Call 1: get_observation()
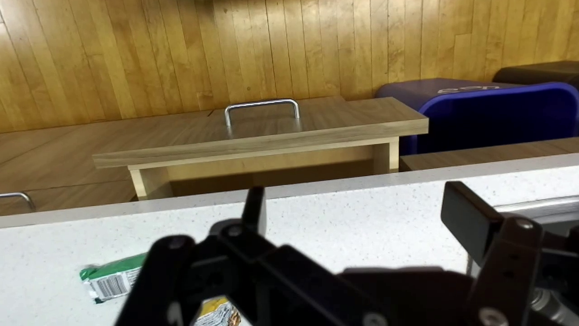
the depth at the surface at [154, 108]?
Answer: 118.0 centimetres
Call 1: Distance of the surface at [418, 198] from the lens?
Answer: 40.4 centimetres
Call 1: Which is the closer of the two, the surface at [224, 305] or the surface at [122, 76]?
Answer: The surface at [224, 305]
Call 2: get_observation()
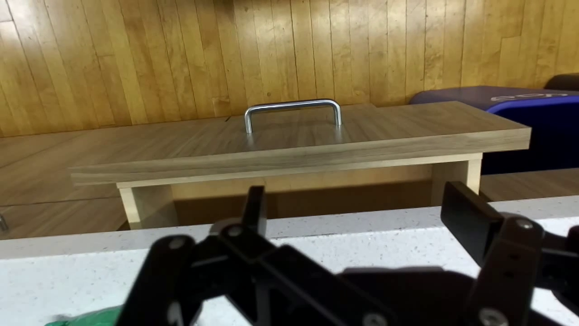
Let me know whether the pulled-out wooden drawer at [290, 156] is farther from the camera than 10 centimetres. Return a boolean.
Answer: True
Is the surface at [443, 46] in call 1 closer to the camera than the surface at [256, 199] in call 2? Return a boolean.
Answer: False
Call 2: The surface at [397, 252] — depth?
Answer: 28.7 centimetres
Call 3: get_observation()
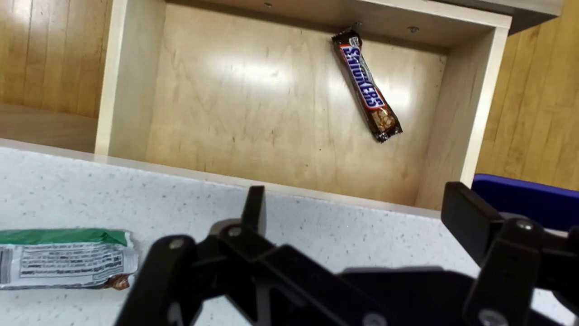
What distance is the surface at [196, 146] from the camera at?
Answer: 40.8 centimetres
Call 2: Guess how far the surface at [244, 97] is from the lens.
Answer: 107.1 centimetres
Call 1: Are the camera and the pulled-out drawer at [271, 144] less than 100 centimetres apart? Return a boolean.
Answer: True
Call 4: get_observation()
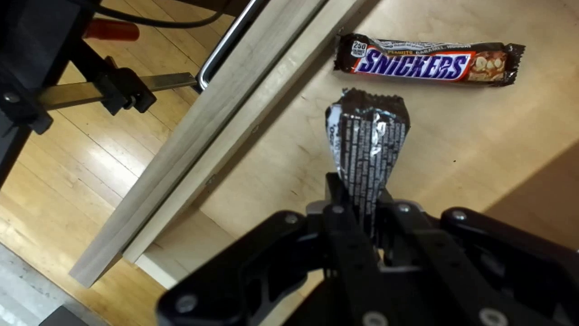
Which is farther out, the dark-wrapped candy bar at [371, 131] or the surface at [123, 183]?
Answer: The surface at [123, 183]
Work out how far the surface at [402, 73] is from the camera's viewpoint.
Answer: 24.4 centimetres
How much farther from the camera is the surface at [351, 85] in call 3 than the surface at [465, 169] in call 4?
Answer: 11.5 centimetres
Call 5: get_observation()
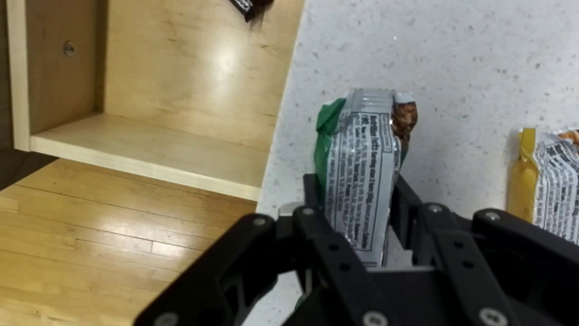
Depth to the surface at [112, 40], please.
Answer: 31.3 centimetres
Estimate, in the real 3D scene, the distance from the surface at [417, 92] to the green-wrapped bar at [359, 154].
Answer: 6.1 centimetres
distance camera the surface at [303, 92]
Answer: 17.9 centimetres
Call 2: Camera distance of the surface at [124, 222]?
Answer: 39.0 centimetres
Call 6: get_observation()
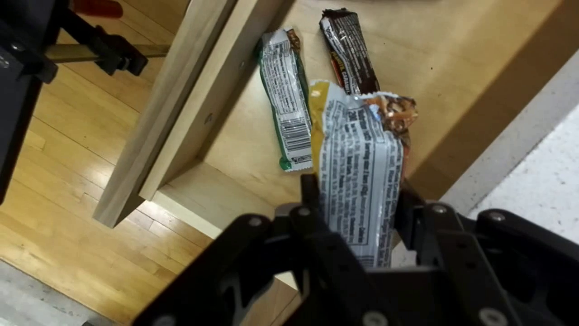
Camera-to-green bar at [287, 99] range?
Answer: 31.3 centimetres
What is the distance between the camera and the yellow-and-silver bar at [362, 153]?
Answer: 14.3 centimetres
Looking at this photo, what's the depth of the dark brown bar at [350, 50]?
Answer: 28.7 centimetres
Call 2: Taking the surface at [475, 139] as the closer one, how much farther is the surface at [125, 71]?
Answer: 74.2 centimetres
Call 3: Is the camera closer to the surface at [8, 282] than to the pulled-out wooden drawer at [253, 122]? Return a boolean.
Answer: True
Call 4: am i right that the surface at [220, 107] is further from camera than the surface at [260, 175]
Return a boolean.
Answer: False
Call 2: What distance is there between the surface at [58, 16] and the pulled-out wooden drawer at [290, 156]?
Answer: 109.0 centimetres
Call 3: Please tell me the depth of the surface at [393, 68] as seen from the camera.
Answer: 40.5 centimetres
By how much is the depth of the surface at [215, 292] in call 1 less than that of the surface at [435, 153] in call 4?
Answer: 17.5 centimetres
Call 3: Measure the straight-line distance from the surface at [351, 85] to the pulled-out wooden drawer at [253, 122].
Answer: 12.8 centimetres
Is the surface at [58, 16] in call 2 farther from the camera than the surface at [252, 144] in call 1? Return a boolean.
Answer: True
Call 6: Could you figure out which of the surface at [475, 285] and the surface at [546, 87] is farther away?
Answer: The surface at [546, 87]
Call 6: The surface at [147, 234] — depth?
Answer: 125.7 centimetres
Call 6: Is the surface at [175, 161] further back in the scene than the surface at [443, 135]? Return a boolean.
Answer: False
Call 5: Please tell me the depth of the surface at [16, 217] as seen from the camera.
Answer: 118.8 centimetres
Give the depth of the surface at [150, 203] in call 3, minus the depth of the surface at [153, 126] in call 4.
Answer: -83.1 centimetres
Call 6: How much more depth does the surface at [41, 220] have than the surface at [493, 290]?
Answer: 122.6 centimetres
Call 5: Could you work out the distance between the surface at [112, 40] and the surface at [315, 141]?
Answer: 24.4 centimetres
